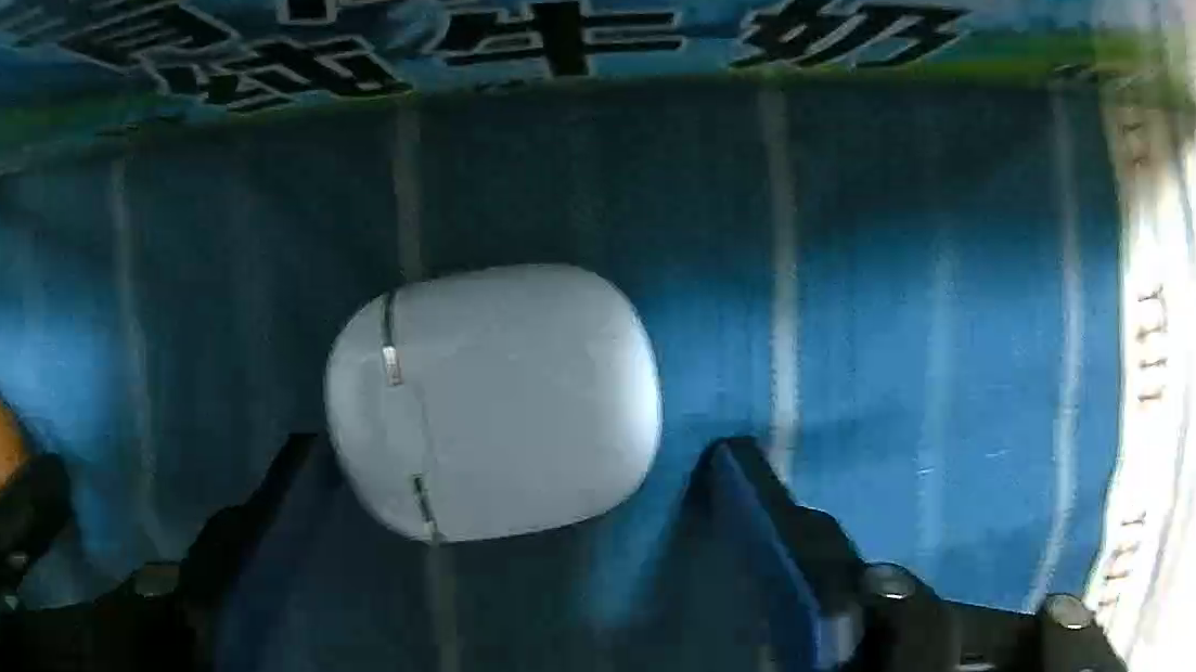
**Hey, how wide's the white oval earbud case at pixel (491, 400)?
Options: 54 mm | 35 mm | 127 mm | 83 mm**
54 mm

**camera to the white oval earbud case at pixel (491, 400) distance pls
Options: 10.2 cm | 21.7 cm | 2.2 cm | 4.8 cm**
10.2 cm

